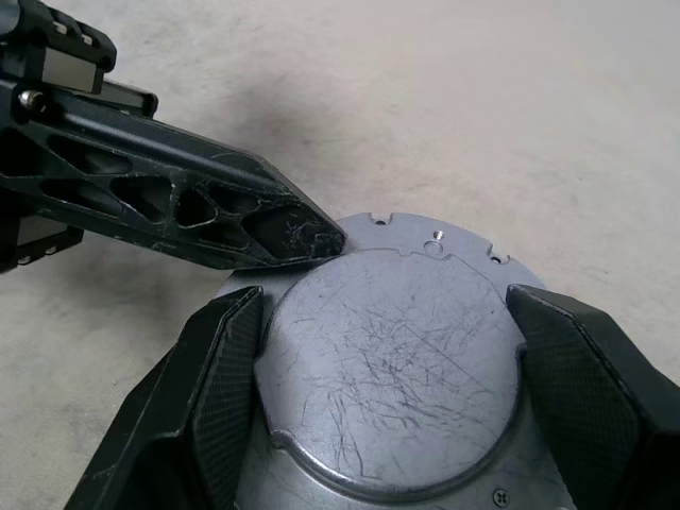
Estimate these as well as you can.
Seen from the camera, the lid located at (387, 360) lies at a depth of 8.7 centimeters.
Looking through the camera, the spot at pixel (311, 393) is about 8.3 centimeters away.
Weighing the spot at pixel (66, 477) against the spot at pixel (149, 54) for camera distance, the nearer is the spot at pixel (66, 477).
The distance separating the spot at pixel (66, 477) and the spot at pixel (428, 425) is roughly 9.2 centimeters.
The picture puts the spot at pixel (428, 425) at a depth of 8.0 centimeters.
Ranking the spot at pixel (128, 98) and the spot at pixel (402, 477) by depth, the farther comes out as the spot at pixel (128, 98).
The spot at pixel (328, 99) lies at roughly 20.1 centimeters from the camera.
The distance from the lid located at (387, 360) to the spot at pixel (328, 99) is 15.1 centimeters.
